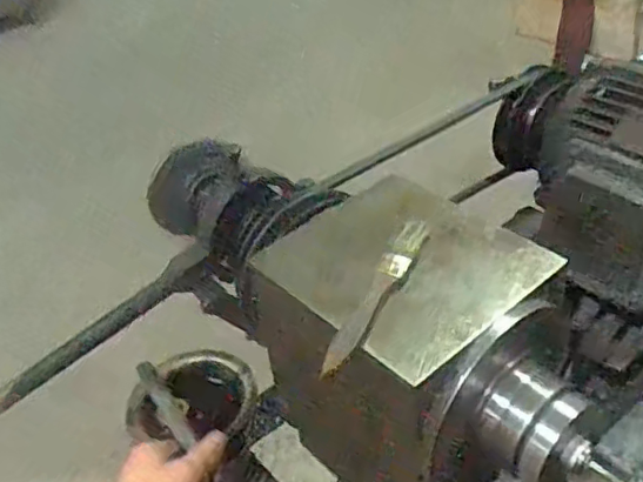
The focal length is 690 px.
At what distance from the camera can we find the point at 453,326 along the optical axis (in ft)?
1.48

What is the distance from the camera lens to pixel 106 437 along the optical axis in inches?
27.15

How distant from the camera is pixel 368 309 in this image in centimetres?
45.9

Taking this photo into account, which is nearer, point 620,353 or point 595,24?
point 620,353

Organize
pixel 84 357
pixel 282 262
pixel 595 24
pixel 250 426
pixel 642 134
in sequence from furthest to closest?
pixel 595 24
pixel 250 426
pixel 642 134
pixel 84 357
pixel 282 262

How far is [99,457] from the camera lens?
694 millimetres

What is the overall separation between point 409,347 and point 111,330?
308 millimetres

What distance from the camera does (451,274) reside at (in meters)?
0.50

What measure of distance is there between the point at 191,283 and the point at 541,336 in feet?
1.15

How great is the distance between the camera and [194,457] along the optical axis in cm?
53.6

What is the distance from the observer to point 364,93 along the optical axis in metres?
1.79

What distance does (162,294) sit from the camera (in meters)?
0.64

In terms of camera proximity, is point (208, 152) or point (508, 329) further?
point (208, 152)

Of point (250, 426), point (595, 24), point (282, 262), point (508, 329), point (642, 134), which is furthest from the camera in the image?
point (595, 24)

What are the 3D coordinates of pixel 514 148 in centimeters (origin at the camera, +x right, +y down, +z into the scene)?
(22.8, -10.9, 81.0)

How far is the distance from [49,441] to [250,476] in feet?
0.70

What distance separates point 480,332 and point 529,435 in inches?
2.87

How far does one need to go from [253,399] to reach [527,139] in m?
0.43

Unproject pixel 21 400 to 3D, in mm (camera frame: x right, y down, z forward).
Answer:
(-249, 132, 583)

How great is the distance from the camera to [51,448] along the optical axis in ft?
2.10

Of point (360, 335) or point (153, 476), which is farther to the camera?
point (153, 476)

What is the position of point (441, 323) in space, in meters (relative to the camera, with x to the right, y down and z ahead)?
(0.080, 0.055, 0.455)

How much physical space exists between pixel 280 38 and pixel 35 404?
161.8 centimetres
